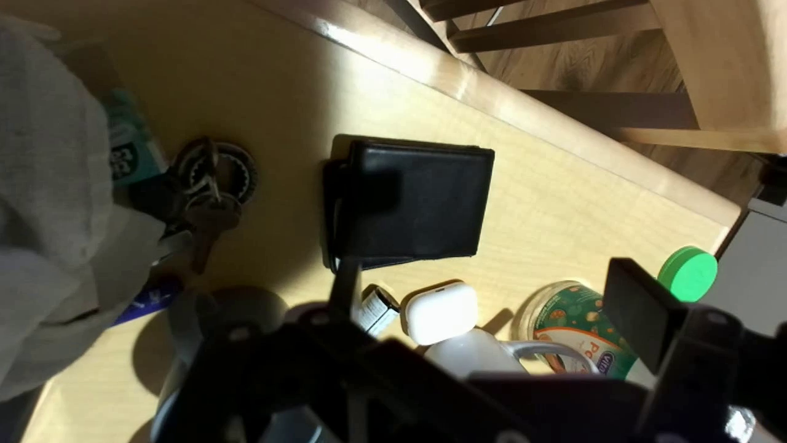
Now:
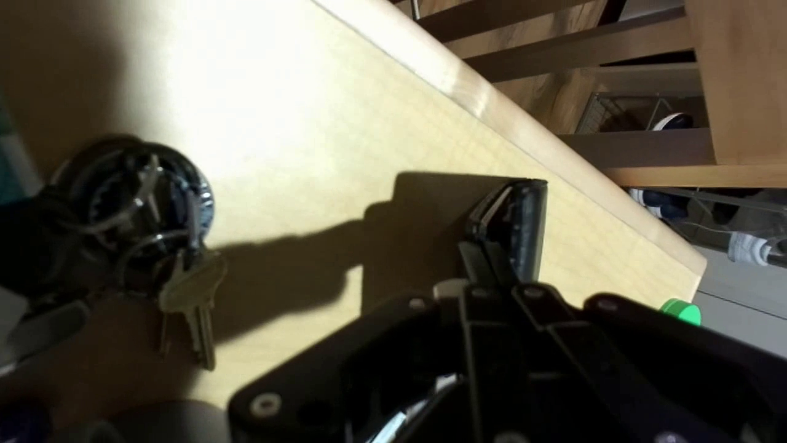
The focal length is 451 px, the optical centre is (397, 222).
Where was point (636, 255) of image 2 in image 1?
[638, 206]
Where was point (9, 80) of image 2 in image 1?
[146, 108]
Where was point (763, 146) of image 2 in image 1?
[734, 115]
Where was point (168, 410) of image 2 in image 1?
[243, 294]
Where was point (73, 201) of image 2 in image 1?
[181, 174]
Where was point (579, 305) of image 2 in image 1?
[572, 247]
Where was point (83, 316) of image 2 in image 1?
[190, 238]
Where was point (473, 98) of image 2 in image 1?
[452, 85]
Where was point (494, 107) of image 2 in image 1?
[474, 90]
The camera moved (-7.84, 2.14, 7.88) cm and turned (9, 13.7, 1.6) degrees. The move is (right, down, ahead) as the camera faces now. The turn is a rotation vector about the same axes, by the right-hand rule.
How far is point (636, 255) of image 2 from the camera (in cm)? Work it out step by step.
Match in image 1: (638, 206)
Lens distortion: small
Without the rotation = (638, 206) rotated by (-9, -13.7, -1.6) degrees = (514, 271)
Parallax in x = 514 - 636 = -122 px
Pixels from centre = 514 - 397 = 117 px
Depth = (focal length * move right - pixels from centre * move ahead) / parallax = (451 * (-7.84) - 117 * 7.88) / (-122) = (-3535.84 - 921.96) / (-122) = -4457.8 / (-122) = 36.5 cm
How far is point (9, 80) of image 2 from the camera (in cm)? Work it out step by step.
Match in image 1: (146, 108)
Lens distortion: small
Without the rotation = (146, 108) rotated by (-9, -13.7, -1.6) degrees = (-13, 177)
Parallax in y = 177 - 80 = 97 px
Pixels from centre = 177 - 222 = -45 px
Depth = (focal length * move down - pixels from centre * move ahead) / parallax = (451 * 2.14 - (-45) * 7.88) / 97 = (965.14 - (-354.6)) / 97 = 1319.74 / 97 = 13.6 cm
